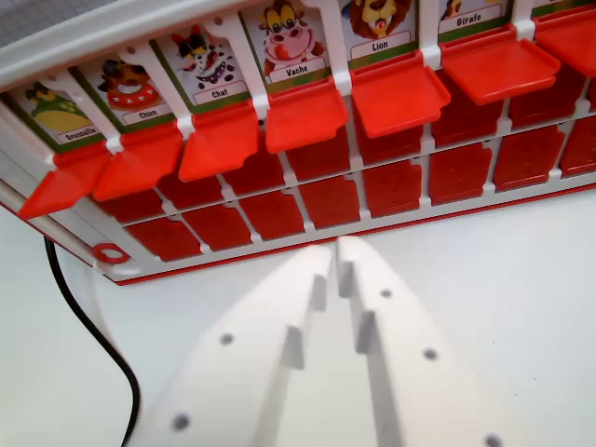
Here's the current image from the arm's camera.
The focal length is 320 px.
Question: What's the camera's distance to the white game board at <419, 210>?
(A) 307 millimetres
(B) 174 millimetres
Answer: (B)

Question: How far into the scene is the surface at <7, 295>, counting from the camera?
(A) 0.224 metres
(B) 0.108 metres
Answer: (A)

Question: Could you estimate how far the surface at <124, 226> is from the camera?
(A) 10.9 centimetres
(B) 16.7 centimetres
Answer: (B)

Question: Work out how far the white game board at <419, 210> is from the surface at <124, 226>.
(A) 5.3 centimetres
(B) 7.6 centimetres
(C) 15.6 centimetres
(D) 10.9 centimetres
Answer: (C)

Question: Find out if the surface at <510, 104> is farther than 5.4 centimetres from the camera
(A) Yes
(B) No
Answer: (A)

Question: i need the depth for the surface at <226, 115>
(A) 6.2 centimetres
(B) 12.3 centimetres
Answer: (B)

